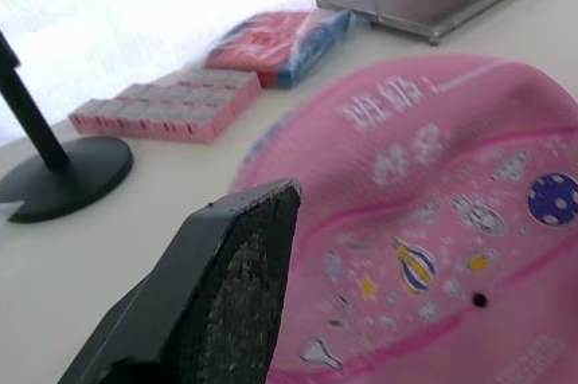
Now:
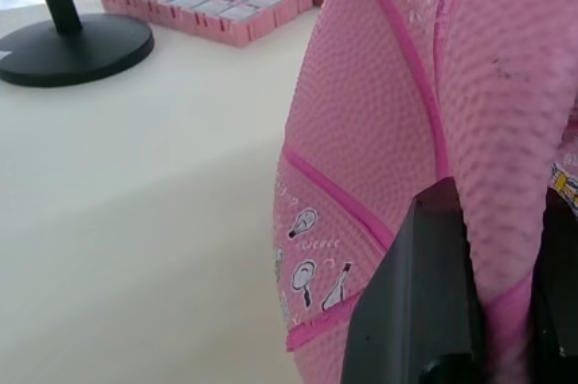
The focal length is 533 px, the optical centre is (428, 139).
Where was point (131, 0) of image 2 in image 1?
[102, 121]
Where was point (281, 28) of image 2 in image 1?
[240, 119]
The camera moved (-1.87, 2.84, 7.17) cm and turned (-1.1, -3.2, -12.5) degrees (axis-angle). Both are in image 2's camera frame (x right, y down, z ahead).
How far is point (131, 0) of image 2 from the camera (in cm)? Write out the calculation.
Same point in image 1: (102, 121)
Lens distortion: small
With the camera's turn undone = (102, 121) rotated by (1.1, 3.2, 12.5) degrees = (153, 47)
Shift in y = 47 - 0 = 47 px
Pixels from centre = 47 - 139 = -92 px
Depth = (focal length * move down - pixels from centre * move ahead) / shift = (533 * 2.84 - (-92) * 7.17) / 47 = (1513.72 - (-659.64)) / 47 = 2173.36 / 47 = 46.2 cm
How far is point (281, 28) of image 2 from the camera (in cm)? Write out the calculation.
Same point in image 1: (240, 119)
Lens distortion: small
With the camera's turn undone = (240, 119) rotated by (1.1, 3.2, 12.5) degrees = (282, 73)
Shift in y = 73 - 28 = 45 px
Pixels from centre = 73 - 139 = -66 px
Depth = (focal length * move down - pixels from centre * move ahead) / shift = (533 * 2.84 - (-66) * 7.17) / 45 = (1513.72 - (-473.22)) / 45 = 1986.94 / 45 = 44.2 cm
